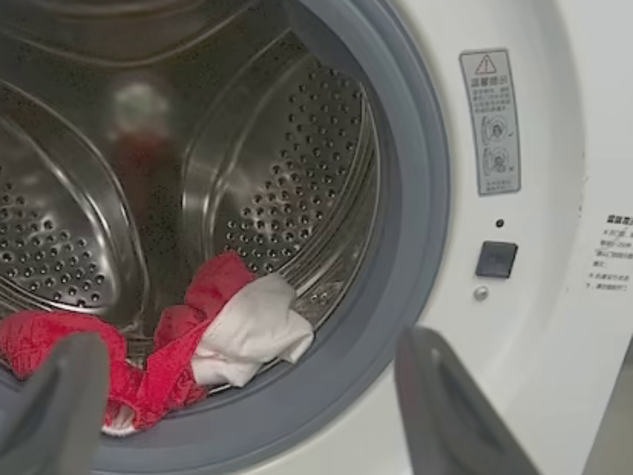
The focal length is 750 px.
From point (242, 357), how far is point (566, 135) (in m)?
0.246

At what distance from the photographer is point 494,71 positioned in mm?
403

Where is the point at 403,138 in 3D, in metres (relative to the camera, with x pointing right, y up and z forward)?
(0.046, 0.052, 0.404)

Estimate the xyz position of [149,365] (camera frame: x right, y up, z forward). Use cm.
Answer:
(-11.1, -8.6, 49.1)

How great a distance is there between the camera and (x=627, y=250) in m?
0.442

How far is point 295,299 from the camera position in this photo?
0.540 meters

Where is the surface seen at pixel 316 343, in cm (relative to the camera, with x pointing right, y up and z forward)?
(0.0, -7.1, 49.4)

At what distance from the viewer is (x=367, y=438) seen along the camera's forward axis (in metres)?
0.473

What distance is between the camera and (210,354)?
0.500 meters

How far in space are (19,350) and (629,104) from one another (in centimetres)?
38.9

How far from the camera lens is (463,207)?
1.413 feet

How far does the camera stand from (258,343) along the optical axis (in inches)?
19.98

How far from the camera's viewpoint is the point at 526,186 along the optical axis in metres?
0.433

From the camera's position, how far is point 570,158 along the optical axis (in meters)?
0.419
